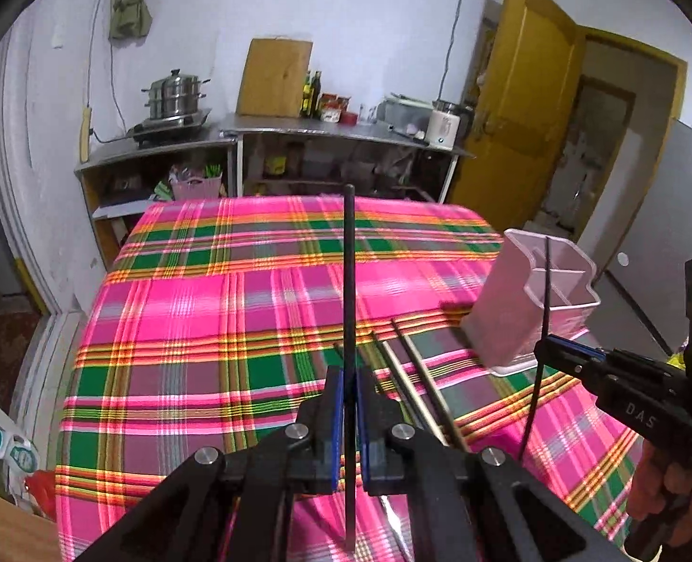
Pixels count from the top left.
Question: State how much farther from the camera the point at (442,325) is than the point at (289,378). Use mm. Just the number.
Answer: 86

Question: What's the z-distance of the point at (379,493) from the camera (mm)? Just the number.
Answer: 65

Question: Distance of the point at (475,360) from camera < 500 mm?
Answer: yes

Question: How far away from the viewer does the point at (214,309) sit (mm)? Just the number.
Answer: 310

Question: I'm trying to tell which is farther from the camera, the point at (232,69) or the point at (452,394).
Answer: point at (232,69)

